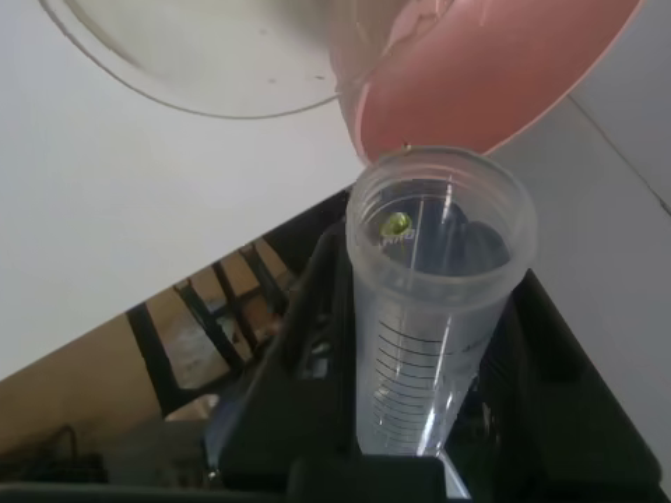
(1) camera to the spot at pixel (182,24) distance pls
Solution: 19.0cm
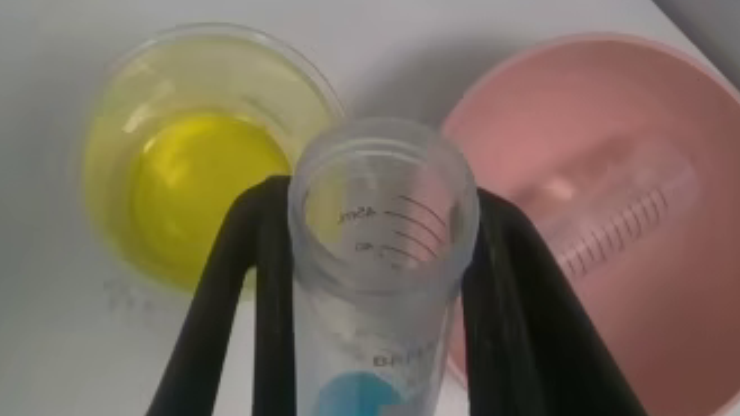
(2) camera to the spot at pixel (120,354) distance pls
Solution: 28.8cm
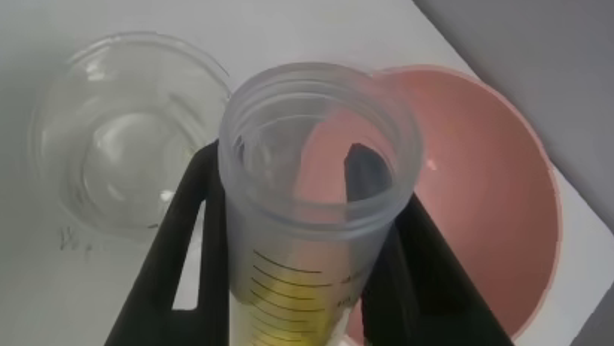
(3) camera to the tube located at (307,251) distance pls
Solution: 9.1cm
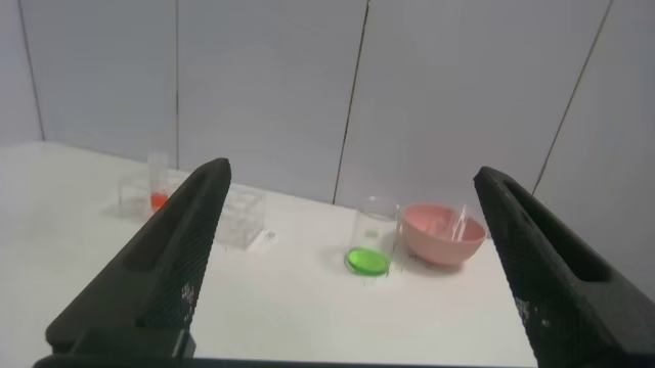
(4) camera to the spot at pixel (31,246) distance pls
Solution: 49.4cm
